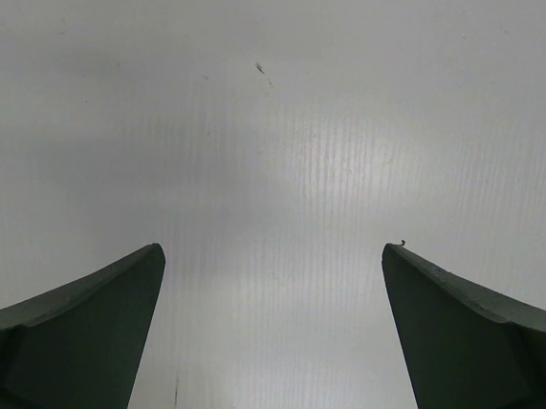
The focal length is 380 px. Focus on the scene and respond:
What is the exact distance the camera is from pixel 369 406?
28.8 centimetres

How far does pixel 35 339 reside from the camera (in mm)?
70

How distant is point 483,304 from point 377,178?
0.17 m

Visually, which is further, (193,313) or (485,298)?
(193,313)

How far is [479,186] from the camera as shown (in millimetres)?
264

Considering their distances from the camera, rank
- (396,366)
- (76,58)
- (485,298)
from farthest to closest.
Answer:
1. (396,366)
2. (76,58)
3. (485,298)

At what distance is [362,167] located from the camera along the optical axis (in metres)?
0.25

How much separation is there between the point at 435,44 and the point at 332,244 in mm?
148

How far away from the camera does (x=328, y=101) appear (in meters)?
0.24

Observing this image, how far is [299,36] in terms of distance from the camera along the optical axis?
23.0cm

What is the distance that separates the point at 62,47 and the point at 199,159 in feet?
0.33

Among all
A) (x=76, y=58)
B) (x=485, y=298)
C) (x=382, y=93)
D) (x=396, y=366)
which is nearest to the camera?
(x=485, y=298)

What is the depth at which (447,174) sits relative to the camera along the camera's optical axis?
25.9cm

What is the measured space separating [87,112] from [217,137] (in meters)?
0.08

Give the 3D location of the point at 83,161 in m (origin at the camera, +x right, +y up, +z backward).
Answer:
(-0.117, 0.026, -0.224)

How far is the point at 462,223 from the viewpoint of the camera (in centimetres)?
26.8

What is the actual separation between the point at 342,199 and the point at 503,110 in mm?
129

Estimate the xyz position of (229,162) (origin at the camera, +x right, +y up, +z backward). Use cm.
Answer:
(-2.9, 2.6, -23.7)

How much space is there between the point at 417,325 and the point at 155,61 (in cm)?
19.9

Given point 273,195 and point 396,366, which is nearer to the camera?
point 273,195

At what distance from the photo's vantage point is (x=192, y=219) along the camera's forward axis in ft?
0.79

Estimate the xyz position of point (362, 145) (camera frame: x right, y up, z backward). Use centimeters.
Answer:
(5.8, 3.9, -24.7)

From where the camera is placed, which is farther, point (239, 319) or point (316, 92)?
point (239, 319)
